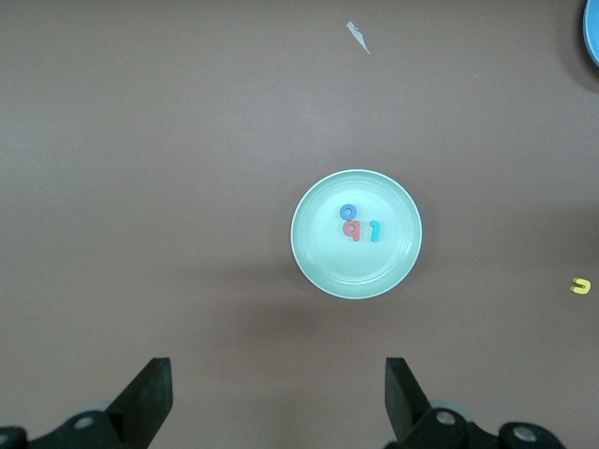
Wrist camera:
Q1. Planning a pinch grasp on the green plate: how wide is it? Answer in centimetres. Roughly is fine.
A1. Close to 19cm.

Q2. What distance is there between the green plate at (x=357, y=226) and the white scrap at (x=352, y=27)? Answer in centimetres. Roughly is fine.
A2. Approximately 30cm.

